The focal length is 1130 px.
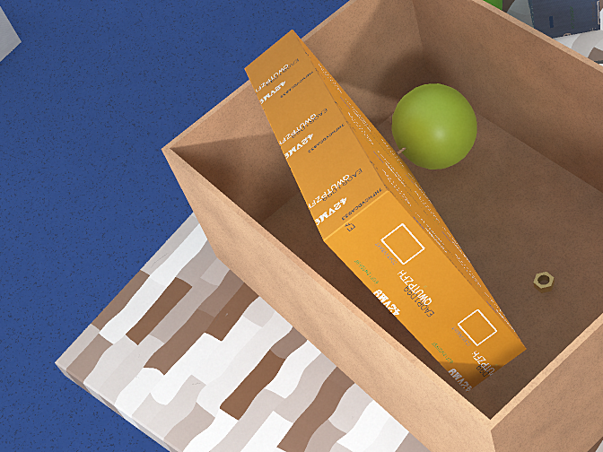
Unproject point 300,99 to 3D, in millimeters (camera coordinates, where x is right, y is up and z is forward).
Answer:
(-1, 100, 887)

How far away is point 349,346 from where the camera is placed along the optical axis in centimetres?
93.4

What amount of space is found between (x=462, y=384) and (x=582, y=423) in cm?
11.6

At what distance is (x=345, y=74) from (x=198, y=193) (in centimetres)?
20.5

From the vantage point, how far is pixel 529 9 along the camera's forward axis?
1.229m

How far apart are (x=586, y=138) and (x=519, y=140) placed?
11.0 centimetres

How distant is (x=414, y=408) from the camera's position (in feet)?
2.952

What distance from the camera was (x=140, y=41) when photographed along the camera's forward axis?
8.659 ft

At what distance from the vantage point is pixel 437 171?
1.127 m

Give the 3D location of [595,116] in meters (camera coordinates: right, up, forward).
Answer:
(0.255, 0.095, 0.986)

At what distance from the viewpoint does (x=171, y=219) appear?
2.291 meters

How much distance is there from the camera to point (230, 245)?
41.01 inches

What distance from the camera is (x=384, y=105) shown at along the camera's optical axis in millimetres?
1169

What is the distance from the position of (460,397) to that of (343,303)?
12.2cm

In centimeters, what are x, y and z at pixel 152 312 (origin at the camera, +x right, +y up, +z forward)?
(-14.7, -8.5, 111.0)

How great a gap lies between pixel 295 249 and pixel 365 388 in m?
0.179

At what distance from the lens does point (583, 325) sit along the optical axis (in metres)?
0.988
